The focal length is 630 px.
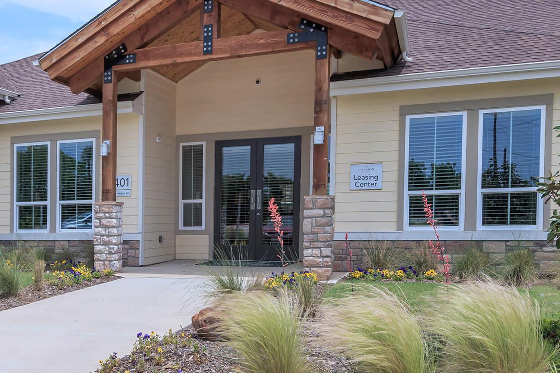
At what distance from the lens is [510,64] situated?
10.2 metres

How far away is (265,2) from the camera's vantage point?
10.1m

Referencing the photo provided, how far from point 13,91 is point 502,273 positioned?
1116 cm

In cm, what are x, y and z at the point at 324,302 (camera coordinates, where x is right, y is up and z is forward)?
(43, -115, 618)

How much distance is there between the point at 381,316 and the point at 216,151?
379 inches

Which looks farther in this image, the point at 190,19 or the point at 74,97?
the point at 74,97

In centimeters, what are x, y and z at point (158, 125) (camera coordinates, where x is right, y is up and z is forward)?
(-252, 125, 1293)

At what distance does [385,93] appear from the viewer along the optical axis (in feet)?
36.6

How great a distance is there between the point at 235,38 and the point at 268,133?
3100mm

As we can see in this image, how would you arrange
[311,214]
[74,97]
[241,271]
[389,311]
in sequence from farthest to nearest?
[74,97]
[311,214]
[241,271]
[389,311]

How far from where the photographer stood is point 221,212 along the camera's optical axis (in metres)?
13.2

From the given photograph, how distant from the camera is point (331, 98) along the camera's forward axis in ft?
37.0

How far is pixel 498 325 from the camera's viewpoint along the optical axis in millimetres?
4012

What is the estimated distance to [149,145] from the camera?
1253cm

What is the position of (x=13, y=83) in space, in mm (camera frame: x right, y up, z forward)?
(-6540, 2523, 15101)

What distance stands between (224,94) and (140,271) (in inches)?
171

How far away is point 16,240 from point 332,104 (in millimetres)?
7411

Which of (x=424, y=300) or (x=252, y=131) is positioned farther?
(x=252, y=131)

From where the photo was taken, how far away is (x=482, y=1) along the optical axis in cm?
1569

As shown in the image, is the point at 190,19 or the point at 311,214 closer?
the point at 311,214

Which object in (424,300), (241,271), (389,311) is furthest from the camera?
(241,271)

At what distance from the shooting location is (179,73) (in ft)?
44.5

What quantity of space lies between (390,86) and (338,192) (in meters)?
1.97
